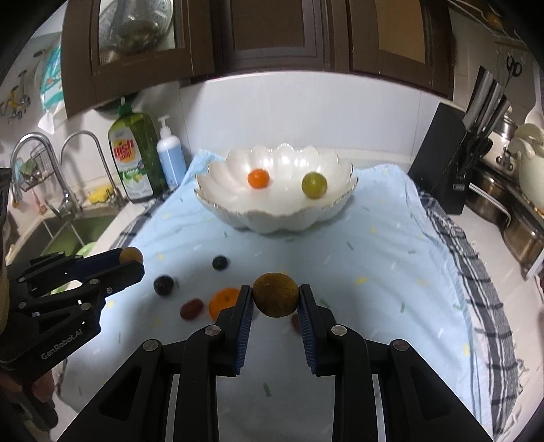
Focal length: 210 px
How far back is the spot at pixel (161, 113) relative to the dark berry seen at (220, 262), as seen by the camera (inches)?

5.2 inches.

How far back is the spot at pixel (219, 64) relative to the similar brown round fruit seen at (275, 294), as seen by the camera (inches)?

13.1 inches.

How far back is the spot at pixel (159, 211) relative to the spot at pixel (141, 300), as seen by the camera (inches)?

6.1 inches.

